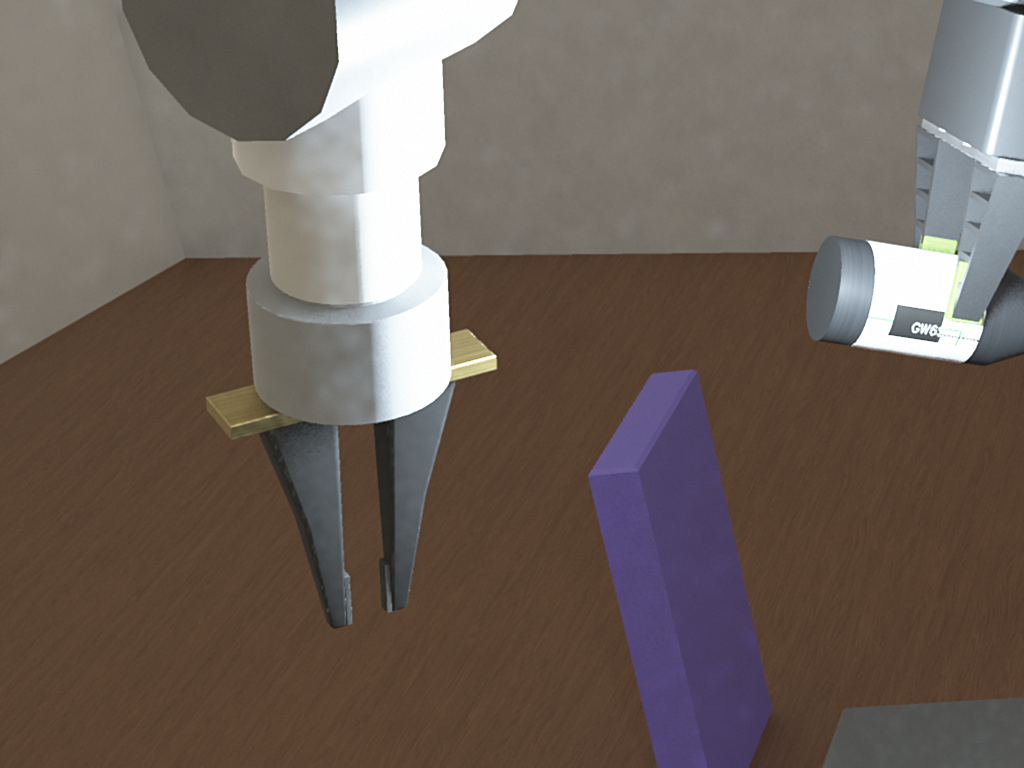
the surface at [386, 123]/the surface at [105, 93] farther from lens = surface at [105, 93]
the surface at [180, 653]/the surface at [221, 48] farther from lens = surface at [180, 653]
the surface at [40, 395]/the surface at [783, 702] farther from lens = surface at [40, 395]
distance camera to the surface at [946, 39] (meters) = 1.15
